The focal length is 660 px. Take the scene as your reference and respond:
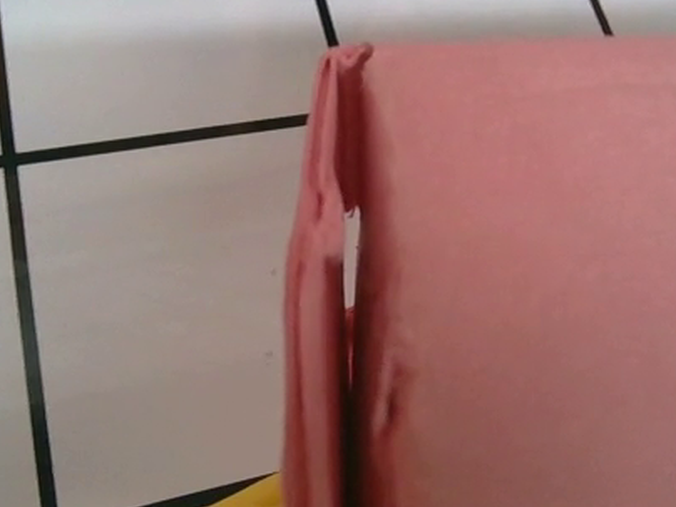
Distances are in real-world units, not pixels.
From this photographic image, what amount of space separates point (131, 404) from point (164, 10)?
0.121 m

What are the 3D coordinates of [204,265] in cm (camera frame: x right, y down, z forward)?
(-3.7, 0.3, 18.3)

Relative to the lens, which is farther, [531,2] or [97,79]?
[531,2]

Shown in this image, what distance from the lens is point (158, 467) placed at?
164mm

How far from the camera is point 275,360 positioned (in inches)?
6.99

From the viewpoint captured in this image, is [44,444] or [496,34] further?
[496,34]

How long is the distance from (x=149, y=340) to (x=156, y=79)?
7.9cm

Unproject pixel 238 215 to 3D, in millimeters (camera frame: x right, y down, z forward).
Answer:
(-28, -11, 190)

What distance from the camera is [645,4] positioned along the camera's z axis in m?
0.241

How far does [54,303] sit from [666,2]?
23.3 centimetres

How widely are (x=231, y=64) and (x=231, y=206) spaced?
47mm

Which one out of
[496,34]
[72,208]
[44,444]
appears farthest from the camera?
[496,34]

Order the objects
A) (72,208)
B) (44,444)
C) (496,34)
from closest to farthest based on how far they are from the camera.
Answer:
(44,444) < (72,208) < (496,34)

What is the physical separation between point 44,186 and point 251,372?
0.077 m

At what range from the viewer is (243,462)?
168 millimetres

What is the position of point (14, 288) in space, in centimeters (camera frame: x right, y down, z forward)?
(-8.5, 0.9, 17.3)

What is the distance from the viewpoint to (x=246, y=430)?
0.559 feet

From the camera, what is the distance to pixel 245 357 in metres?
0.177

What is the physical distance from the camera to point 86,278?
0.177m

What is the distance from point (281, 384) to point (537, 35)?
0.484 ft

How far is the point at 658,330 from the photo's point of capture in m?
0.081

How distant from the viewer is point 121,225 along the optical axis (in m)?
0.183

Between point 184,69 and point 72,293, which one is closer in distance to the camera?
point 72,293
